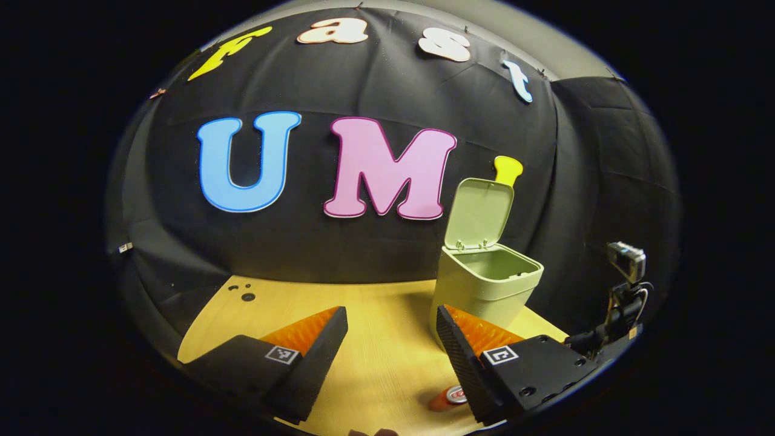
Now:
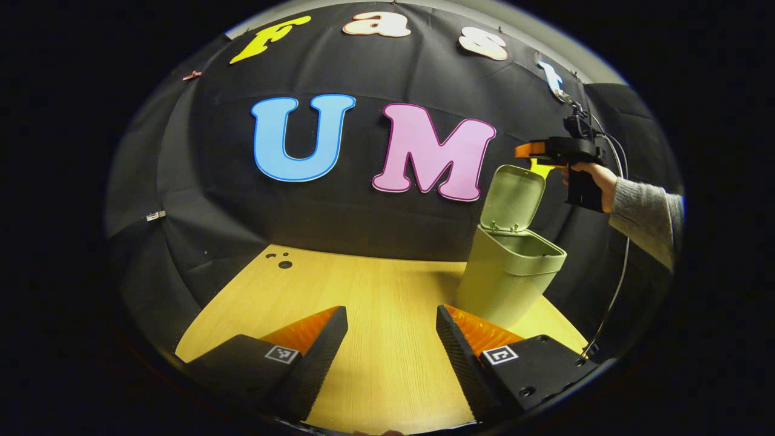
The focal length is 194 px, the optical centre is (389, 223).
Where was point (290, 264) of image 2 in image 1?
[253, 296]
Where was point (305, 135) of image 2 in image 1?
[250, 160]
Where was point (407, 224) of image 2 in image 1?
[367, 249]
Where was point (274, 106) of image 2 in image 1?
[218, 128]
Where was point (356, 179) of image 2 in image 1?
[307, 205]
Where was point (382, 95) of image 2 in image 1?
[330, 109]
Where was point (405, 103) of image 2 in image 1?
[355, 117]
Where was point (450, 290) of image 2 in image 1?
[422, 311]
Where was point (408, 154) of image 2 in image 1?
[360, 174]
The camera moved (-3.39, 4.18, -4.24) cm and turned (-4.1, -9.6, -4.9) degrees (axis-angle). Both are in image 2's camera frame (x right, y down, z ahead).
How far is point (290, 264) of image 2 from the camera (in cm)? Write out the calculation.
Match in image 1: (253, 296)
Lens distortion: too large to triangulate
Depth by eye ≈ 63.9 cm
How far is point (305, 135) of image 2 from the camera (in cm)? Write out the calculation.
Match in image 1: (250, 160)
Lens distortion: too large to triangulate
Depth by eye ≈ 45.8 cm
